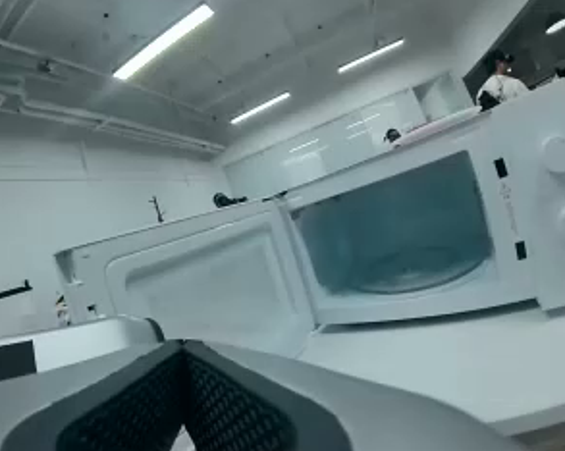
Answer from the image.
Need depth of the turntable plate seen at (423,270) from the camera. From the lens, the turntable plate seen at (423,270) is about 0.56 metres away.
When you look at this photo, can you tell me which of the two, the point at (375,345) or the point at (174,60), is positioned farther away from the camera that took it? Of the point at (375,345) and the point at (174,60), the one sitting further away is the point at (174,60).
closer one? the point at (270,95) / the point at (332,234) Of the point at (270,95) and the point at (332,234), the camera is closer to the point at (332,234).
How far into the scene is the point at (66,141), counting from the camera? Along the camera's viewing axis, the point at (66,141) is 2.70 metres out.
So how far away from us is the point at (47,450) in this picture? Judging by eye, the point at (47,450) is 0.04 metres from the camera.
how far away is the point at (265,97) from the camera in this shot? The point at (265,97) appears at a camera distance of 5.16 metres.
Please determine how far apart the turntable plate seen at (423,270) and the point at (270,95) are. The distance of the turntable plate seen at (423,270) from the point at (270,95) is about 5.22 metres.
